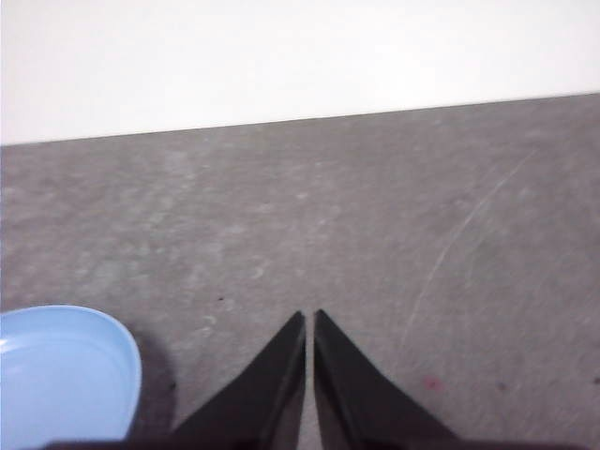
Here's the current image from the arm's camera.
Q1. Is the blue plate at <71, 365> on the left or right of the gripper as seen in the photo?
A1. left

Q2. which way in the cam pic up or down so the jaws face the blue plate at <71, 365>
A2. down

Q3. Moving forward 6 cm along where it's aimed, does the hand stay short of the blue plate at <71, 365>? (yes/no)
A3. yes

